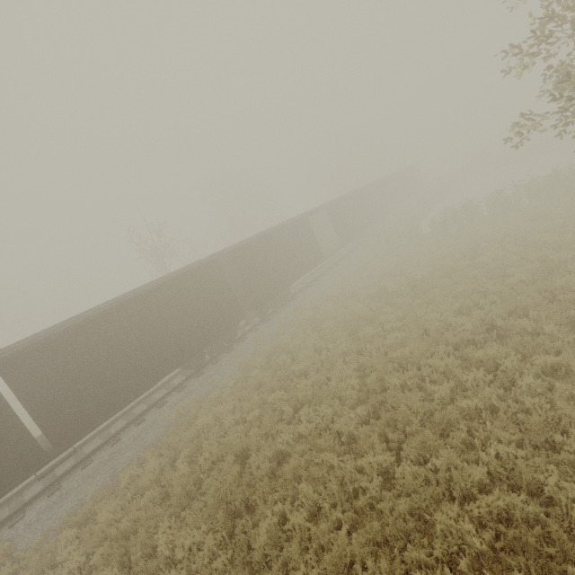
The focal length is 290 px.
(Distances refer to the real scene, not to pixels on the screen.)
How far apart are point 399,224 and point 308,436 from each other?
2241 centimetres

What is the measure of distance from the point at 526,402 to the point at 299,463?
4.96 meters

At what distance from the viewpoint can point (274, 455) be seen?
7.73 meters

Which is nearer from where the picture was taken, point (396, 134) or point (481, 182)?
point (481, 182)

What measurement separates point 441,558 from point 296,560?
2358mm

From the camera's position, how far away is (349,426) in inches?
293

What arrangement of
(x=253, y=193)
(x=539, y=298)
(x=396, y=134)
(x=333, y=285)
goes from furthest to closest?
(x=396, y=134) → (x=253, y=193) → (x=333, y=285) → (x=539, y=298)

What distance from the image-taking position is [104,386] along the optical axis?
10.7 m

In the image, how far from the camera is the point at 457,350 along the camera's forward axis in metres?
8.39

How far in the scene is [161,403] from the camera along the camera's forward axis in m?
12.7

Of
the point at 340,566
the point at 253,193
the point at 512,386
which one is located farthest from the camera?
the point at 253,193

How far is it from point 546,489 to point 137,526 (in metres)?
8.29

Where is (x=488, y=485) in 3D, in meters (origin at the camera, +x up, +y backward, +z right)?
(-3.50, -5.08, 3.55)

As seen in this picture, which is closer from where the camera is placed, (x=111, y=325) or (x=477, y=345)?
(x=477, y=345)

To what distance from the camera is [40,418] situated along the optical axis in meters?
9.38

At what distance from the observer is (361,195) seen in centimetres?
2797

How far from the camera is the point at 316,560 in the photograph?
16.5 feet

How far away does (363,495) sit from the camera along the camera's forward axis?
19.2ft

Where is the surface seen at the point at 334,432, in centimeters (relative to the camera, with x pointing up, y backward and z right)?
(-379, -750, 123)

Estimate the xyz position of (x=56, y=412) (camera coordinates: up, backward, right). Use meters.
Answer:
(-4.21, -9.66, -7.78)

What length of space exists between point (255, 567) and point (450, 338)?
24.7ft
